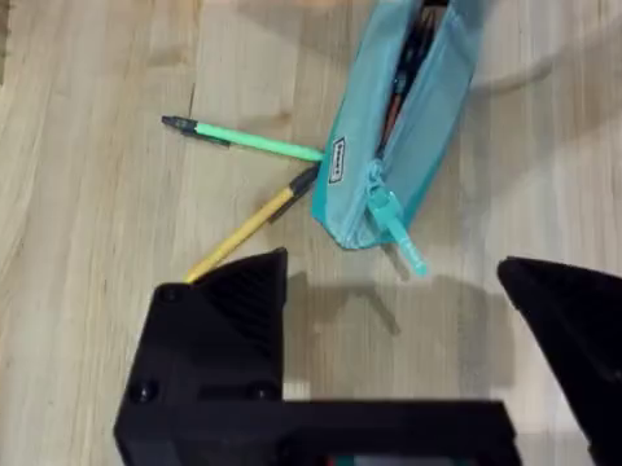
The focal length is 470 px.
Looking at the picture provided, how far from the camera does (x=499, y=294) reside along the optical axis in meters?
0.360

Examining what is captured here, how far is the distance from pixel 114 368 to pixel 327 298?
0.180 metres

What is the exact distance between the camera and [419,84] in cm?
30.5

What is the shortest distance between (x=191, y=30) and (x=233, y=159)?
133mm

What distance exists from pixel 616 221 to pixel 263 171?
0.272 meters

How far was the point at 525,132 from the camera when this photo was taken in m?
0.383

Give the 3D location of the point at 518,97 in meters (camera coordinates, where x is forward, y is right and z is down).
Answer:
(0.390, 0.167, -0.109)

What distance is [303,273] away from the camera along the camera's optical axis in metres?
0.375

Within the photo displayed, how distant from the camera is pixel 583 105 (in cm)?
38.4

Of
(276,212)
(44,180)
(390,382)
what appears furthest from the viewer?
(44,180)

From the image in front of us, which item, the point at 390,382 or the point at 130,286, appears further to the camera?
the point at 130,286

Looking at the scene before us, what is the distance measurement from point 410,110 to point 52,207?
0.312 metres

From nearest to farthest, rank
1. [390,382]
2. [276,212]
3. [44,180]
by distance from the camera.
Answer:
1. [390,382]
2. [276,212]
3. [44,180]

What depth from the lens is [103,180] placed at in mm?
405

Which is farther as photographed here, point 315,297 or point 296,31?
point 296,31

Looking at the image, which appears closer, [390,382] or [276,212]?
[390,382]

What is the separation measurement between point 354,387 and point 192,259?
163 millimetres

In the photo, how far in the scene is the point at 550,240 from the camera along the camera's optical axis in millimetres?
365

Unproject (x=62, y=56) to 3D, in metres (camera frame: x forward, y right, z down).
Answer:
(0.434, -0.233, -0.166)

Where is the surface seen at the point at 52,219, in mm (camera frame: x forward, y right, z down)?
(403, -226, -12)

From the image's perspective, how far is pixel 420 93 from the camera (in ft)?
1.011

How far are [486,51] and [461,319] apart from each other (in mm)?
221

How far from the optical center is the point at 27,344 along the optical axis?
1.256 feet
